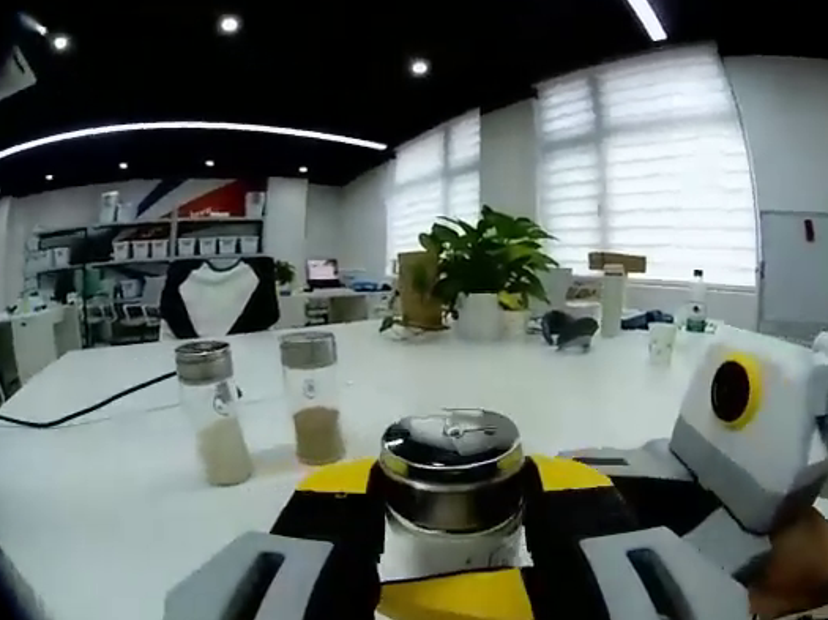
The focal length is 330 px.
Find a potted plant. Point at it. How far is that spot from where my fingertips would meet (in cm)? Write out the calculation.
Where the fingertips would meet: pixel (450, 442), depth ≈ 12.4 cm
Potted plant: pixel (494, 257), depth ≈ 82.0 cm
Forward = object depth − fingertip depth = 82.0 − 12.4 = 69.6 cm
Right of the fingertips ≈ 9.6 cm
Down from the fingertips ≈ -19.1 cm
Straight-line distance = √(forward² + right² + down²) = √(69.6² + 9.6² + (-19.1)²) = 72.8 cm
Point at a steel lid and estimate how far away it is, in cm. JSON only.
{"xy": [455, 447], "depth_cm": 8.9}
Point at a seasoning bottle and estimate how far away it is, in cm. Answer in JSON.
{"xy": [308, 352], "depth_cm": 26.7}
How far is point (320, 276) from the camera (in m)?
3.121
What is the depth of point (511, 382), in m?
0.548
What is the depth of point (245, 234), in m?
4.036
